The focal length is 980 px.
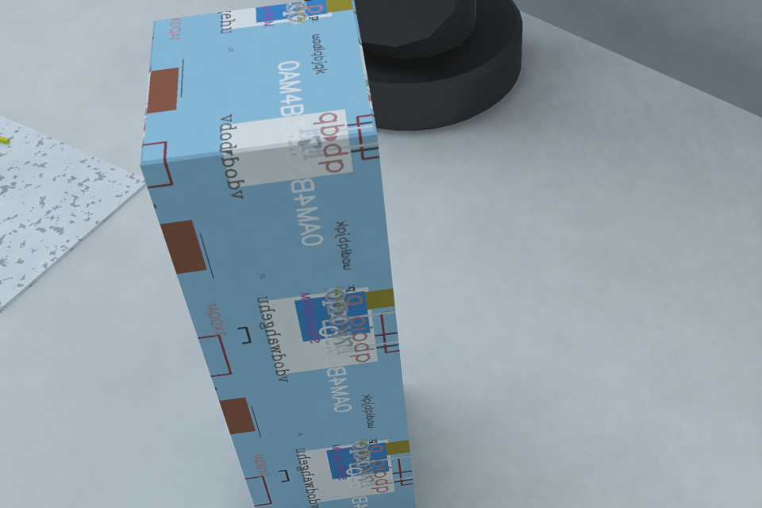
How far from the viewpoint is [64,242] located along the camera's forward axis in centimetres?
54.8

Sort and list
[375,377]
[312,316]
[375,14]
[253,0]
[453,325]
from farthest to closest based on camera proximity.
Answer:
[253,0] → [375,14] → [453,325] → [375,377] → [312,316]

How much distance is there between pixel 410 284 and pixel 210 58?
0.774ft

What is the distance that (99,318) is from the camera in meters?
0.51

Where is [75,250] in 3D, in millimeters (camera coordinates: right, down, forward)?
(-171, -2, 547)

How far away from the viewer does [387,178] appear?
1.864 ft

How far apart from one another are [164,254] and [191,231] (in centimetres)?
26.3

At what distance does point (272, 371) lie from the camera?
33.4 centimetres

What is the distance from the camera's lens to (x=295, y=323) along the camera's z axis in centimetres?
31.8

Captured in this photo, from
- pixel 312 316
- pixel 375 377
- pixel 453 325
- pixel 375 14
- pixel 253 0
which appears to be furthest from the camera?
pixel 253 0

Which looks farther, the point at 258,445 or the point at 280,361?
the point at 258,445

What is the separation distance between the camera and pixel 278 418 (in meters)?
0.35

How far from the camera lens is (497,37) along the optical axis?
59.8cm

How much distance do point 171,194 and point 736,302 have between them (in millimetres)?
319

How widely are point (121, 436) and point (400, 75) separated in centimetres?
26.3

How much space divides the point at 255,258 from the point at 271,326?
0.105 feet

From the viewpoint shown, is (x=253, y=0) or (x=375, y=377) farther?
(x=253, y=0)

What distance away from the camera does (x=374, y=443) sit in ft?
1.22

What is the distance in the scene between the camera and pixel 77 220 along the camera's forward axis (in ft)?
1.84

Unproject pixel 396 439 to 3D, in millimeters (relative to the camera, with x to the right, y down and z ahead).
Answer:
(6, 71, 372)

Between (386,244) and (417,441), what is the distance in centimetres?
17.1

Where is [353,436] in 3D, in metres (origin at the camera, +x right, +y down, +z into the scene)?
(-0.010, 0.068, 0.367)
